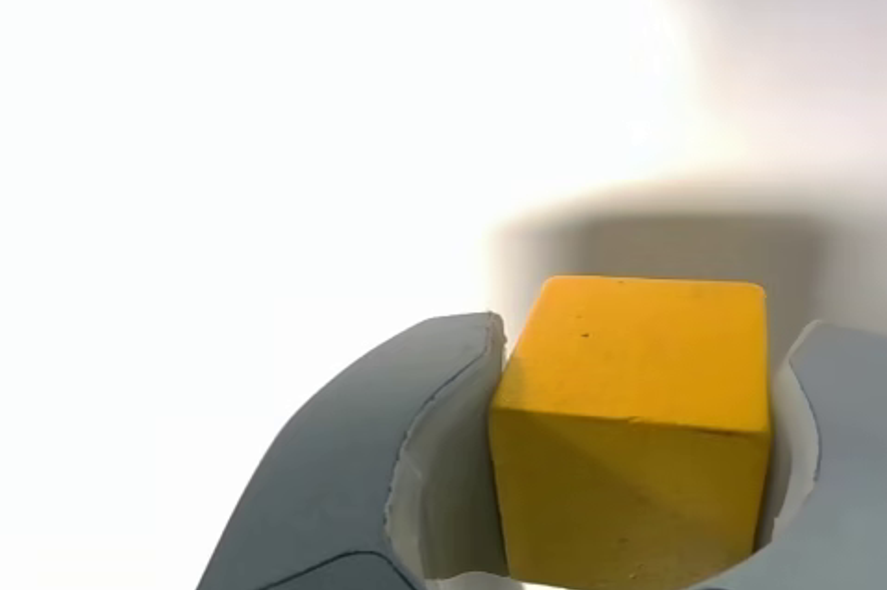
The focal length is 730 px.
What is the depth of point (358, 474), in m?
0.085
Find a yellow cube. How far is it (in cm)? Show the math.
Location: (632, 435)
Opposite edges: (489, 436), (771, 436)
Apparent size = 771 - 489 = 282 px
Real size ≈ 3.9 cm
Depth = focal length × real size / apparent size = 730 × 3.9 / 282 = 10.1 cm
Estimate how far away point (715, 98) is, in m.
0.152
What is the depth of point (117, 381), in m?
0.247
